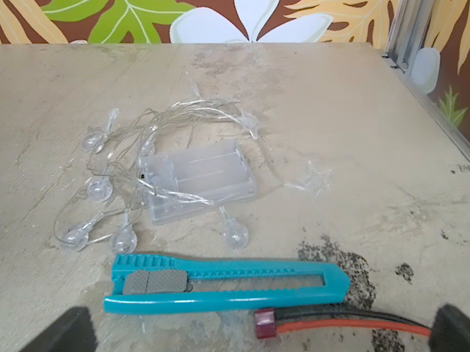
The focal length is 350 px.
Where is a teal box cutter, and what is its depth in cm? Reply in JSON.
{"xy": [153, 279], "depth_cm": 20.1}
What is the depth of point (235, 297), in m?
0.197
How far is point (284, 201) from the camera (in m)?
0.269
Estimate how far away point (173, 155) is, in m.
0.299
